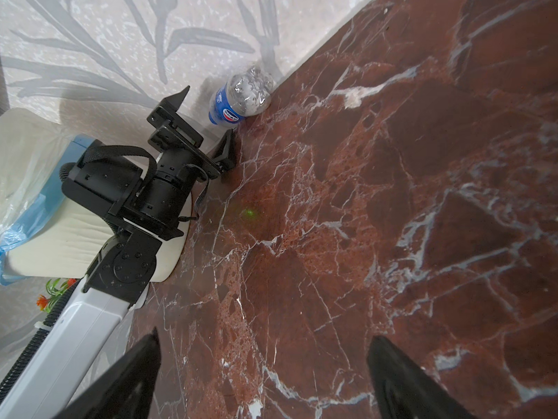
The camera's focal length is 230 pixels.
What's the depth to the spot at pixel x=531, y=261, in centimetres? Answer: It's roughly 12.4 centimetres from the lens.
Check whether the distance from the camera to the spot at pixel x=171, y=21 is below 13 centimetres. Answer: No
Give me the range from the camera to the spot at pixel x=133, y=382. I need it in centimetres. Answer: The depth is 7.1 centimetres.
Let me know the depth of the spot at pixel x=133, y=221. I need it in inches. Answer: Close to 10.5 inches.
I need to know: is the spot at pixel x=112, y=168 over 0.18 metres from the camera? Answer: Yes
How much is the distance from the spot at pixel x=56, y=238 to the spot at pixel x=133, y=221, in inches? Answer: That's roughly 6.7 inches.
